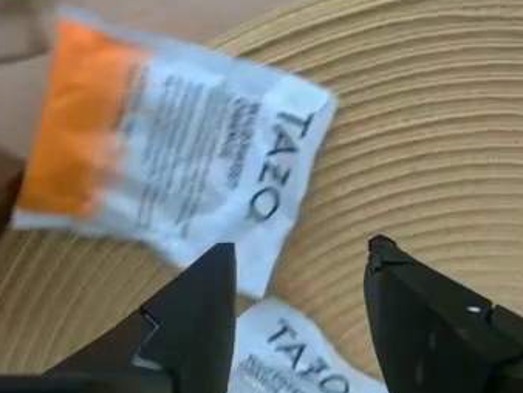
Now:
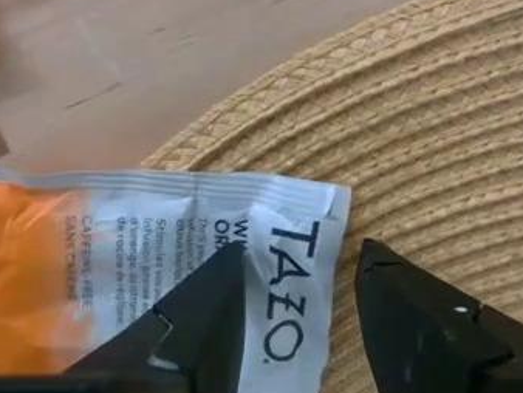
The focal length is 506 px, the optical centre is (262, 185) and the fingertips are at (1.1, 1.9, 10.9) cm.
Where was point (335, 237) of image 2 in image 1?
[321, 129]
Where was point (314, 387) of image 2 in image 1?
[279, 248]
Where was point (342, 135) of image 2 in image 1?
[329, 59]
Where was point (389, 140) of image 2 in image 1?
[355, 69]
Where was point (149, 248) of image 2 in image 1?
[184, 105]
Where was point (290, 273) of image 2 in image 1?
[283, 150]
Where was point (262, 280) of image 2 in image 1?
[261, 151]
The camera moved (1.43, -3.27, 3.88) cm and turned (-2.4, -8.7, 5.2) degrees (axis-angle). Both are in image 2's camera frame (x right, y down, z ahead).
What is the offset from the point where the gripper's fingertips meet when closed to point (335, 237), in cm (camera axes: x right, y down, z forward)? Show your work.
Match in image 1: (321, 129)
Lens distortion: small
Corrected for the turn = (321, 129) rotated by (2.4, 8.7, -5.2) degrees = (395, 97)
Parallax in y = 97 - 237 = -140 px
Pixels from centre = 97 - 185 = -88 px
Depth = (focal length × move down - pixels from centre × move ahead) / parallax = (506 × (-3.27) - (-88) × 3.88) / (-140) = (-1654.62 - (-341.44)) / (-140) = -1313.18 / (-140) = 9.4 cm
Right of the camera = (x - centre x) × depth / focal length = (335 - 262) × 9.4 / 506 = 1.4 cm
Down from the camera = (y - centre y) × depth / focal length = (237 - 185) × 9.4 / 506 = 1.0 cm
Offset = (right, down, depth) - fingertips = (1.4, 1.0, 9.4) - (1.1, 1.9, 10.9) = (0.3, -0.9, -1.5) cm
Between the fingers? maybe
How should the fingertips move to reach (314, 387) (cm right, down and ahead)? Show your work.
Match in image 1: (279, 248)
Lens distortion: small
Corrected for the turn = (279, 248) rotated by (2.4, 8.7, -5.2) degrees = (361, 222)
Parallax in y = 222 - 387 = -165 px
Pixels from centre = 222 - 185 = 37 px
Depth = (focal length × move down - pixels from centre × move ahead) / parallax = (506 × (-3.27) - 37 × 3.88) / (-165) = (-1654.62 - 143.56) / (-165) = -1798.18 / (-165) = 10.9 cm
Right of the camera = (x - centre x) × depth / focal length = (314 - 262) × 10.9 / 506 = 1.1 cm
Down from the camera = (y - centre y) × depth / focal length = (387 - 185) × 10.9 / 506 = 4.4 cm
Offset = (right, down, depth) - fingertips = (1.1, 4.4, 10.9) - (1.1, 1.9, 10.9) = (0.0, 2.5, 0.0) cm
Between the fingers? no
